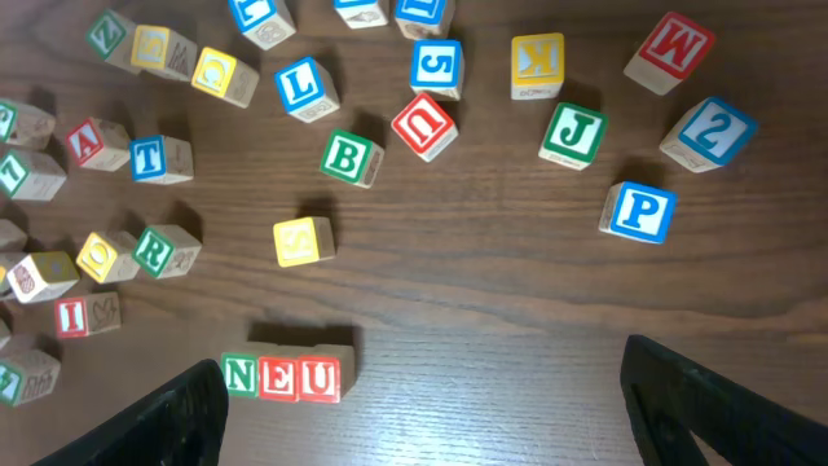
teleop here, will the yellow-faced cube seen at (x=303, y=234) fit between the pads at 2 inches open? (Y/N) Y
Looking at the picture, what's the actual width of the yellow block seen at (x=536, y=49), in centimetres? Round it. ~3 centimetres
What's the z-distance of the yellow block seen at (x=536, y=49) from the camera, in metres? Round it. ~0.25 metres
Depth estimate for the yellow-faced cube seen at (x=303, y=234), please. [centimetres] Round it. ~28 centimetres
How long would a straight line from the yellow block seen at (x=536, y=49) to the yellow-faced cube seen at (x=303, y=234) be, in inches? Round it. ~7 inches
